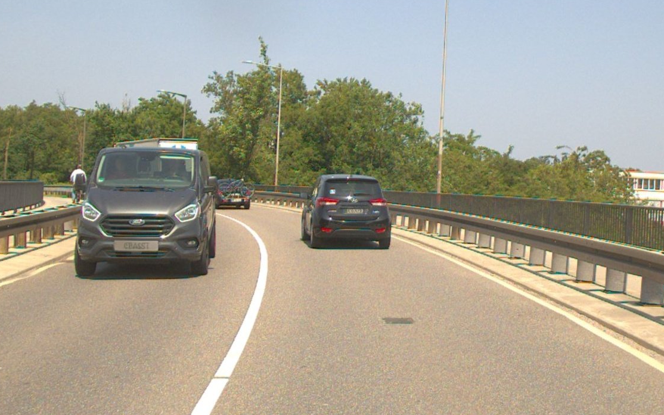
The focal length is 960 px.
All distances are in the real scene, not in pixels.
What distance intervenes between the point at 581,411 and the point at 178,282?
350 inches

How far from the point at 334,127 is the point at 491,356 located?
56603 mm

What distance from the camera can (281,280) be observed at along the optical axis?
1453 cm

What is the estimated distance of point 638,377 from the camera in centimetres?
731

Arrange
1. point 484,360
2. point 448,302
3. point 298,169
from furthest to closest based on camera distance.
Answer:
1. point 298,169
2. point 448,302
3. point 484,360

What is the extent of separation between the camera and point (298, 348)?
880 centimetres

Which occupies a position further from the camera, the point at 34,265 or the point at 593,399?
the point at 34,265

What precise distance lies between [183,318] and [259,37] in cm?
6245

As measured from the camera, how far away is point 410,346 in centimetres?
879

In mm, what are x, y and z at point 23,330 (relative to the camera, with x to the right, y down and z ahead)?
(-3131, 1186, 10115)

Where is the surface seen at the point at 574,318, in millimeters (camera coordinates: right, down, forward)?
(2675, 1172, 10480)

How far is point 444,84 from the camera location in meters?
36.6

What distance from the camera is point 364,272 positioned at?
51.6 feet

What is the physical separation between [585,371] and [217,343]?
3.43 metres

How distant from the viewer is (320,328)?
32.9 feet

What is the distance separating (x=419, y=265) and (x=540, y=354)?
8.94m

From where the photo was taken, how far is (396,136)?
65.6 meters

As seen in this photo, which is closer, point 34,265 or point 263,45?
point 34,265

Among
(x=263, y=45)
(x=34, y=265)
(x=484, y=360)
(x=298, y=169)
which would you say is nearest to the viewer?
(x=484, y=360)

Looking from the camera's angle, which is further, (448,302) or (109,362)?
(448,302)

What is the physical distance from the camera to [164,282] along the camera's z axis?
14381 mm

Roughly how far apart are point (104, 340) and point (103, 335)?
0.41 meters

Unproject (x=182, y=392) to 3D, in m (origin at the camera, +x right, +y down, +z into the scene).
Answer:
(-1.07, 1.26, 7.05)
